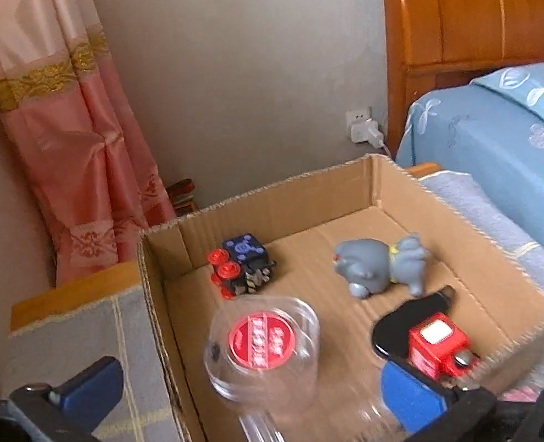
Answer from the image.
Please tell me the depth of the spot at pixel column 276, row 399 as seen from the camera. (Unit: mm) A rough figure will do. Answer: 248mm.
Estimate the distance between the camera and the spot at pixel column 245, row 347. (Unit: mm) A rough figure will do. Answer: 255mm.
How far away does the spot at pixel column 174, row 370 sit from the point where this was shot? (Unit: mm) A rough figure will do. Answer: 245mm.
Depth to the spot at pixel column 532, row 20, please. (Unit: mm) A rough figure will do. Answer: 967mm.
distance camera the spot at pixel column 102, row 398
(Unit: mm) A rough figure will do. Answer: 108mm.
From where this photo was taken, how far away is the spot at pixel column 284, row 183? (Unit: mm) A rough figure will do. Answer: 382mm.
